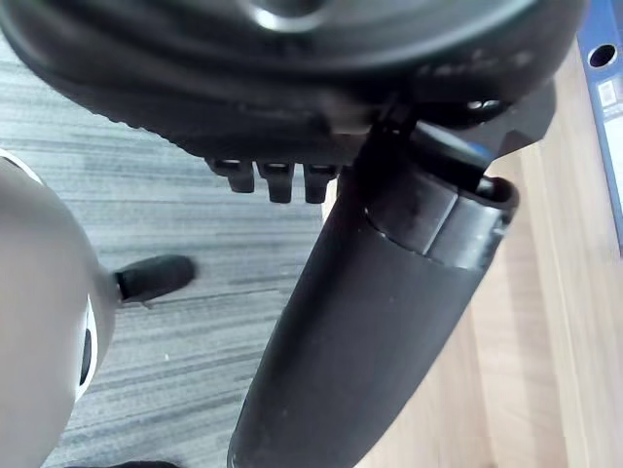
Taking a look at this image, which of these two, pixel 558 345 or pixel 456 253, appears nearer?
pixel 456 253

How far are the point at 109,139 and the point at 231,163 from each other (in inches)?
23.00

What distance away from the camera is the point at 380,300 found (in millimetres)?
56

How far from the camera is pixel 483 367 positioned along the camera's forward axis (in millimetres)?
731

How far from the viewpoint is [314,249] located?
6.5cm

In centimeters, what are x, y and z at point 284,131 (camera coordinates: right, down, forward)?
(-0.8, -2.4, 6.0)

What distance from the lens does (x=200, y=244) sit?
1.896ft

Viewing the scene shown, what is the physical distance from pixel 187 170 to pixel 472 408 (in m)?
0.855

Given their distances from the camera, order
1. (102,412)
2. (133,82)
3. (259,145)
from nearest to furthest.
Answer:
(133,82), (259,145), (102,412)

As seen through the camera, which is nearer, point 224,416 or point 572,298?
point 572,298

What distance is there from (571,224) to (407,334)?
316 millimetres

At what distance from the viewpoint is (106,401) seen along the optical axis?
0.491 metres

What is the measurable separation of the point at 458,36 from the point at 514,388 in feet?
2.716

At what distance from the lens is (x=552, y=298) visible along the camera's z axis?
26.8 cm

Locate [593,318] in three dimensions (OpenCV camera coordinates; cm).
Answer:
(25.5, 6.5, 27.6)

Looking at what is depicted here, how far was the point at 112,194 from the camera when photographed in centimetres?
52.9

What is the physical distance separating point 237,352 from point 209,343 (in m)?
0.055

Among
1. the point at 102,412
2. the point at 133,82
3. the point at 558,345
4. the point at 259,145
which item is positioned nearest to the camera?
the point at 133,82

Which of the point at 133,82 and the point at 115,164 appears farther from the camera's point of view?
the point at 115,164

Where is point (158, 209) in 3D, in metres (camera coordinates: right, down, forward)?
(-0.316, -0.076, 0.557)

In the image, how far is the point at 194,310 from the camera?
1.837 feet

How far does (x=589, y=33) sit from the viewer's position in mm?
325

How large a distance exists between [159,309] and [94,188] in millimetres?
243
